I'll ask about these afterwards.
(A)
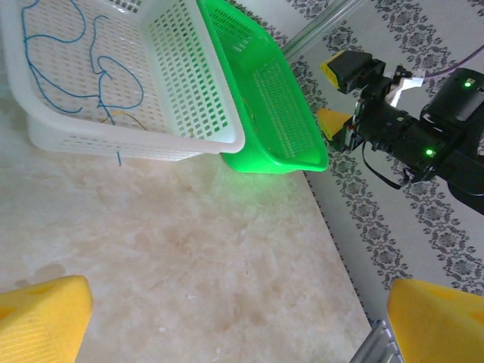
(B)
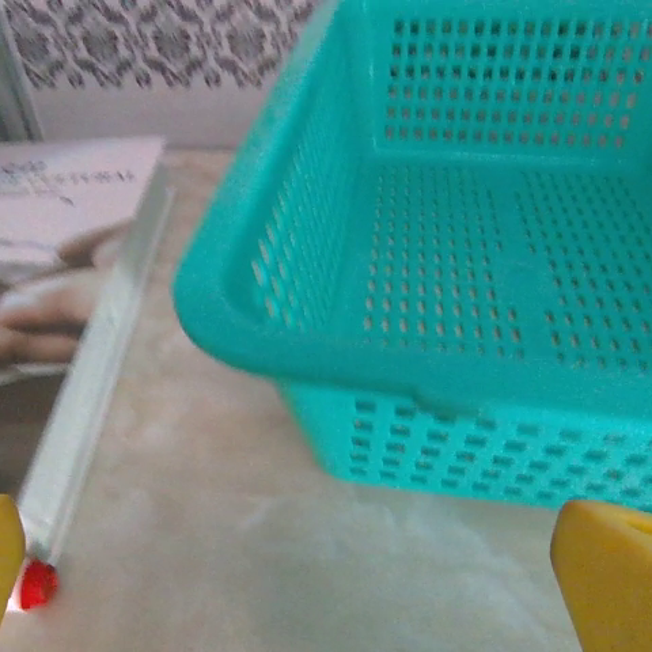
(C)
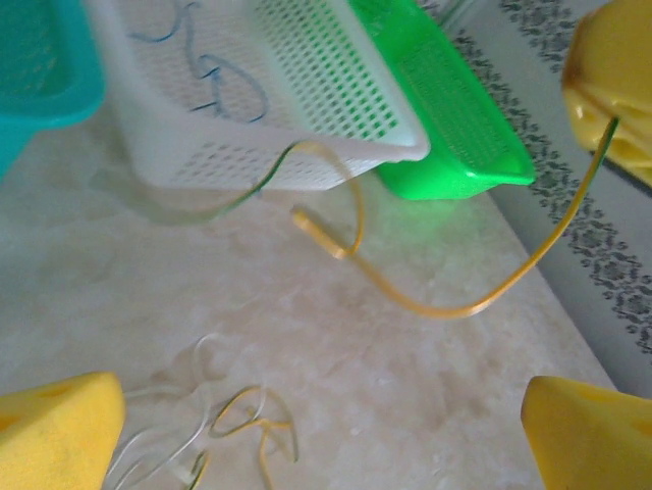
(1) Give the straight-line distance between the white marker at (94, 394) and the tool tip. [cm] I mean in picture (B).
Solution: 15.3 cm.
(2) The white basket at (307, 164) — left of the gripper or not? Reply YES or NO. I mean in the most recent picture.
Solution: YES.
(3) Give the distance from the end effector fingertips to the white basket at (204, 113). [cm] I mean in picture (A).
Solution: 37.0 cm.
